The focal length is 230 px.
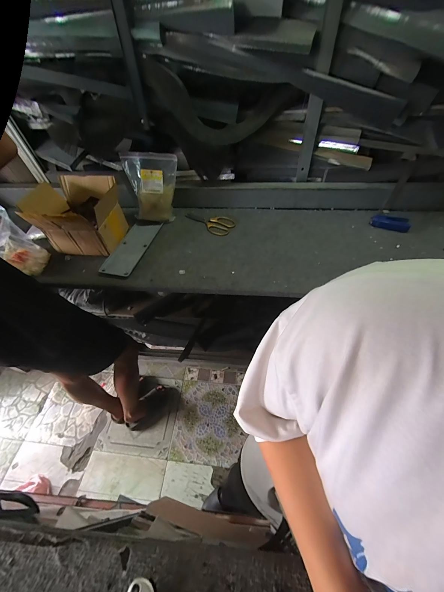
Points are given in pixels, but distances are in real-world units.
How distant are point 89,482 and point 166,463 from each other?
36.8 centimetres

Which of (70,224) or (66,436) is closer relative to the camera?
(70,224)

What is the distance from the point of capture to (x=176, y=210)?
35.48 inches

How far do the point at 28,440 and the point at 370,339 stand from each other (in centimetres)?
174.4

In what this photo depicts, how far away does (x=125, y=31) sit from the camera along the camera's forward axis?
60.3 cm

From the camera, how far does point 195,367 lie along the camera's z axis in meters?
1.419

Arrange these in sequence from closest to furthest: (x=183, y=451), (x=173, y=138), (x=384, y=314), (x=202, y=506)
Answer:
(x=384, y=314)
(x=173, y=138)
(x=202, y=506)
(x=183, y=451)

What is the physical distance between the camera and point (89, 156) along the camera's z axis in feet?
2.858

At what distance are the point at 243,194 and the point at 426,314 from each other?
82.1cm

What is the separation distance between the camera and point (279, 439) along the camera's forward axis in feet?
0.930

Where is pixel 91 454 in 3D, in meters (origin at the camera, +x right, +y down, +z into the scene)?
(-0.666, 0.808, 1.192)

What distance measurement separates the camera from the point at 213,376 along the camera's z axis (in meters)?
1.408

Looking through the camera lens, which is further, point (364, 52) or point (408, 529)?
point (364, 52)

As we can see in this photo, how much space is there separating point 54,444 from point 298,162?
1740 mm

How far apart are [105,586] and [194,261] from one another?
2.090 feet

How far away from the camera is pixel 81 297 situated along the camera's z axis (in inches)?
37.98

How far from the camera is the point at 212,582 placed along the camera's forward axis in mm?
260

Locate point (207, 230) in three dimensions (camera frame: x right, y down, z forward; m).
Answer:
(-0.053, -0.234, 0.829)

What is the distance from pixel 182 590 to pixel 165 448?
105.6 centimetres

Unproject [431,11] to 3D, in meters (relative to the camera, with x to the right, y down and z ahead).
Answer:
(0.452, -0.614, 0.505)

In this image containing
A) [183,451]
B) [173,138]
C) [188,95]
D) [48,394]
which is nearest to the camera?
[188,95]

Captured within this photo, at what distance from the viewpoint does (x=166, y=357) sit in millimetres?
1394

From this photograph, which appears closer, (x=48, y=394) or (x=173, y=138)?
(x=173, y=138)
